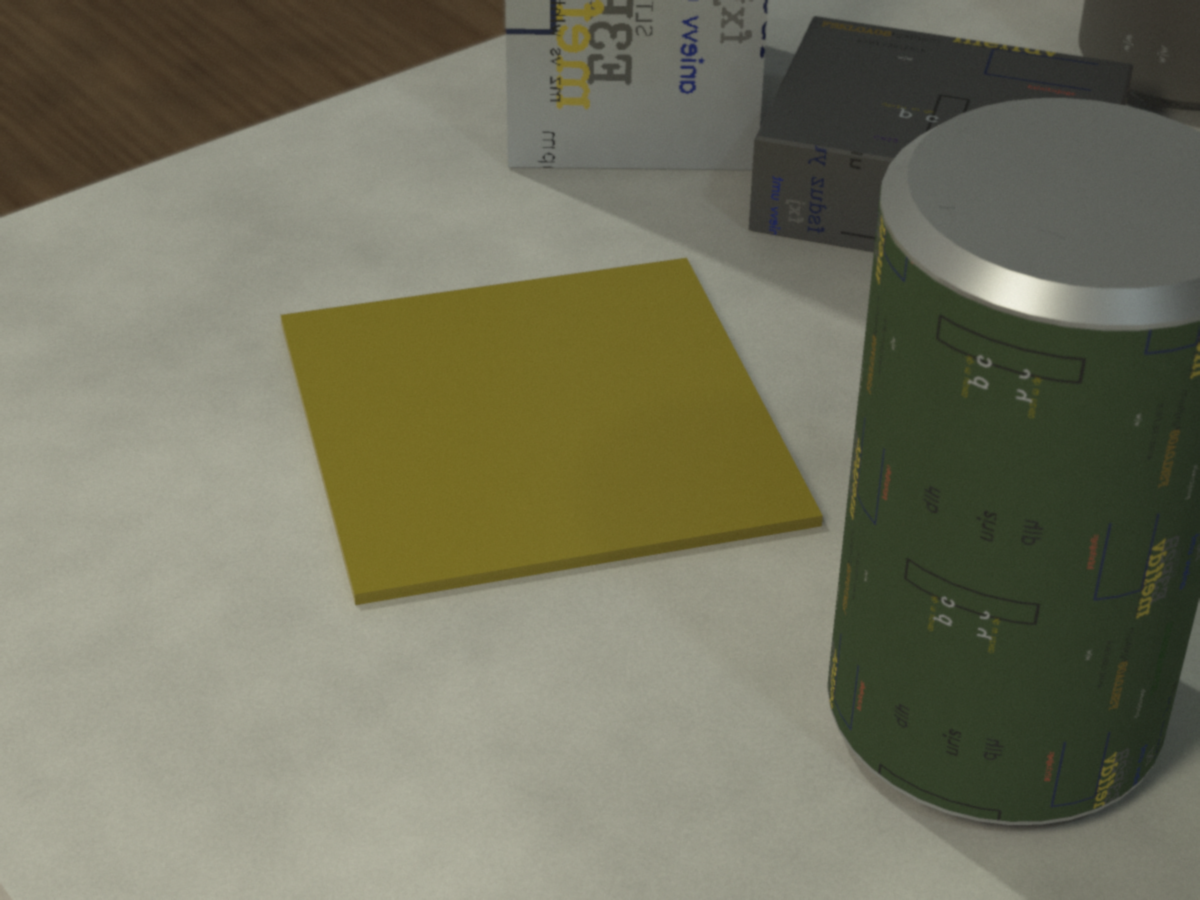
What's the camera's distance to the tile located at 537,429, in cm? No need to be exact.
Answer: 50 cm
Find the depth of the can located at 1025,462. Report lengths in cm. No need to be exact.
Answer: 36 cm
What's the z-distance of point 948,759 from the camera, in cm? No need to be exact.
Answer: 40 cm
Can you tell me whether point 317,397 or point 186,102 is closer to the camera?
Answer: point 317,397
How far from the camera would you say point 925,264 is, in cm? No need to be exact.
Answer: 35 cm
How far off is point 1154,280 from the can located at 1025,462, in cm? No need to be exact.
Answer: 4 cm
